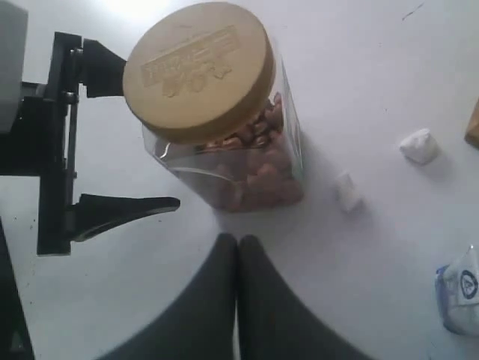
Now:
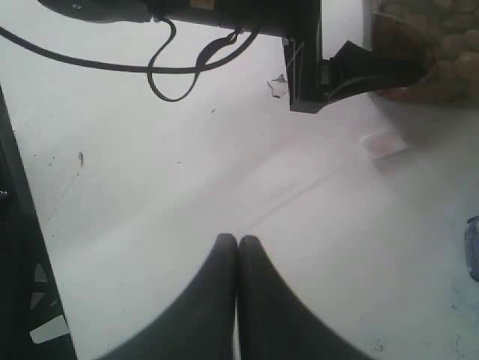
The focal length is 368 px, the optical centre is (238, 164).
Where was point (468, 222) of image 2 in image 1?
[438, 273]
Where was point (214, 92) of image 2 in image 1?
hidden
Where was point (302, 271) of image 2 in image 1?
hidden
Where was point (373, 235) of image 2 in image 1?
[349, 289]
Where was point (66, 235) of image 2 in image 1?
[44, 300]
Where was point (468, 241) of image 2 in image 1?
[438, 292]
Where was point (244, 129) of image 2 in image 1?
hidden
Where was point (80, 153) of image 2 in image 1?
hidden
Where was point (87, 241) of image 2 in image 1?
[66, 306]
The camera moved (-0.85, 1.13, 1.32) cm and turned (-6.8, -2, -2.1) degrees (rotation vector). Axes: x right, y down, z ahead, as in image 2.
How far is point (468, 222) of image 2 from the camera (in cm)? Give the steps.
Same point in image 1: (438, 273)
Lens distortion: small
With the camera's turn undone = (438, 273) rotated by (6.8, 2, 2.1) degrees = (446, 236)
Parallax in x = 446 - 468 = -22 px
Pixels from centre = 446 - 238 = 208 px
Depth = (focal length * move right - pixels from centre * move ahead) / parallax = (368 * (-0.85) - 208 * 1.32) / (-22) = (-312.8 - 274.56) / (-22) = -587.36 / (-22) = 26.7 cm
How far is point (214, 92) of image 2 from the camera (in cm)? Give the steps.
Same point in image 1: hidden, so can't triangulate
Estimated depth ≈ 36.7 cm
